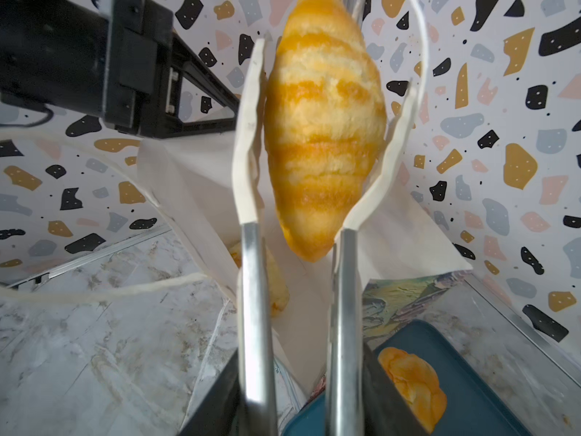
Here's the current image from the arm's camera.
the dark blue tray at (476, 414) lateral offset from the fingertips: Right by 223 millimetres
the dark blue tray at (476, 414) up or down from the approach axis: Down
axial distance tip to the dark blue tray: 107 millimetres
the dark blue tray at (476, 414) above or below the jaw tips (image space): Below
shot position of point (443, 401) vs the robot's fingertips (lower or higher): Lower
